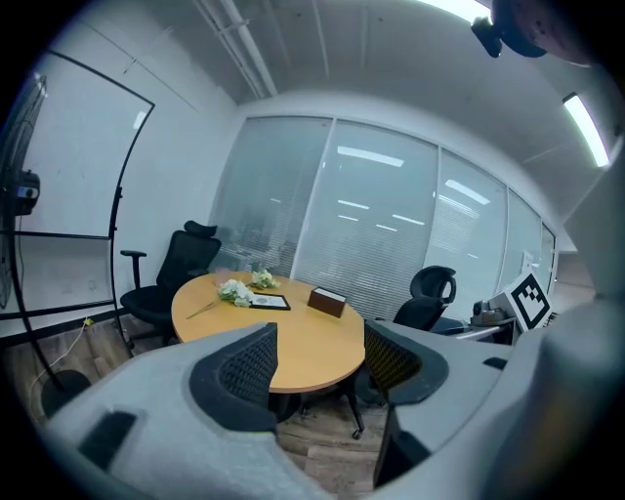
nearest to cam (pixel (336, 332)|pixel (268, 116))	pixel (336, 332)
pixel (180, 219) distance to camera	113.2 centimeters
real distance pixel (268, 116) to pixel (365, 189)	140.2 centimeters
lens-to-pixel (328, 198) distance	122.7 centimeters
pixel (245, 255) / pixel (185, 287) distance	81.2 centimeters
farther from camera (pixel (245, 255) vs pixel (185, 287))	pixel (245, 255)
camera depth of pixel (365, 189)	117.6 centimeters
